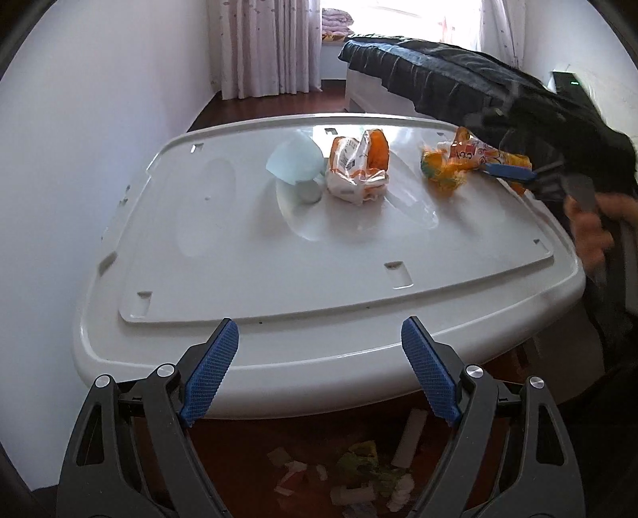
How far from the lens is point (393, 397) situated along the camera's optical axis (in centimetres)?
14.9

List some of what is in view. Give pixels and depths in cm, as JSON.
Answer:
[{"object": "orange-and-white snack wrapper", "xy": [356, 170], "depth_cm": 23.7}, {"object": "pale blue paper cup", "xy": [294, 164], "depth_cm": 25.3}, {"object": "glossy white plastic desk", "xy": [223, 255], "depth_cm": 20.5}, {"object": "crumpled yellow-orange chip bag", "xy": [472, 157], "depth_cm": 29.6}]

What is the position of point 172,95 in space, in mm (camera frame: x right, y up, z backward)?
(-693, 774, -815)

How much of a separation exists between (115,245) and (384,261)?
0.28m

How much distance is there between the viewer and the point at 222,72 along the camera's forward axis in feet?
4.57

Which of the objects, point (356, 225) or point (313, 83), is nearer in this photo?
point (356, 225)

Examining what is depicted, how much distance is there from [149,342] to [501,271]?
0.32 m

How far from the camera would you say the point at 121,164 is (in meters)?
0.51

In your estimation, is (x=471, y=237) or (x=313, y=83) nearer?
(x=471, y=237)

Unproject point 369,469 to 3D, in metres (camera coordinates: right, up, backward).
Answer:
(0.086, -0.364, -0.304)

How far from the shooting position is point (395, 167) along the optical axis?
0.30 metres

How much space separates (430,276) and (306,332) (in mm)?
113

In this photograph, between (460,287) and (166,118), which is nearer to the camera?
(460,287)

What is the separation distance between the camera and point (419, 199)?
10.29 inches

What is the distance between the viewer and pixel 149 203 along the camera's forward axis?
9.97 inches

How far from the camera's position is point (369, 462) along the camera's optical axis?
12.30 inches

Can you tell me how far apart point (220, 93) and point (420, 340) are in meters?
2.21

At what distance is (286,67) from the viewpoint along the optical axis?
146.9 centimetres
